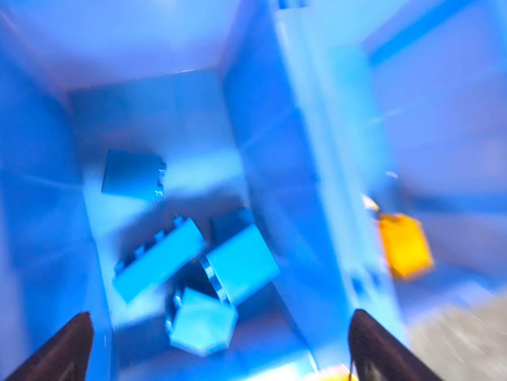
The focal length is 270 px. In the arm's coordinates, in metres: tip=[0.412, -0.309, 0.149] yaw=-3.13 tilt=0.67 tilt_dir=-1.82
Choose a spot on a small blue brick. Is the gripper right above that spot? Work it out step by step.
Small blue brick: pixel (200, 330)
Going straight down, the gripper lands at: (189, 266)
Error right in the picture ≈ 0.007 m
Error up in the picture ≈ -0.036 m
Picture right, in the arm's axes = (cos(yaw), sin(yaw)) = (cos(-3.13), sin(-3.13)) = (-1.000, -0.012)
Picture up, in the arm's axes = (-sin(yaw), cos(yaw)) = (0.012, -1.000)
Move = error right * picture right + error up * picture up = 0.007 * (-1.000, -0.012) + (-0.036) * (0.012, -1.000) = (-0.007, 0.036) m
Goal = tip + move = (0.412, -0.309) + (-0.007, 0.036) = (0.405, -0.273) m
Distance to move = sqrt((-0.007)^2 + 0.036^2) = 0.037 m
Lined up (within 0.02 m)? 0.037 >= 0.02, so no
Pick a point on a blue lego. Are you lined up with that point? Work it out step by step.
Blue lego: pixel (135, 172)
Going straight down, the gripper lands at: (189, 266)
Error right in the picture ≈ -0.042 m
Error up in the picture ≈ 0.065 m
Picture right, in the arm's axes = (cos(yaw), sin(yaw)) = (cos(-3.13), sin(-3.13)) = (-1.000, -0.012)
Picture up, in the arm's axes = (-sin(yaw), cos(yaw)) = (0.012, -1.000)
Move = error right * picture right + error up * picture up = -0.042 * (-1.000, -0.012) + 0.065 * (0.012, -1.000) = (0.043, -0.064) m
Goal = tip + move = (0.412, -0.309) + (0.043, -0.064) = (0.455, -0.373) m
Distance to move = sqrt(0.043^2 + (-0.064)^2) = 0.077 m
Lined up (within 0.02 m)? 0.077 >= 0.02, so no
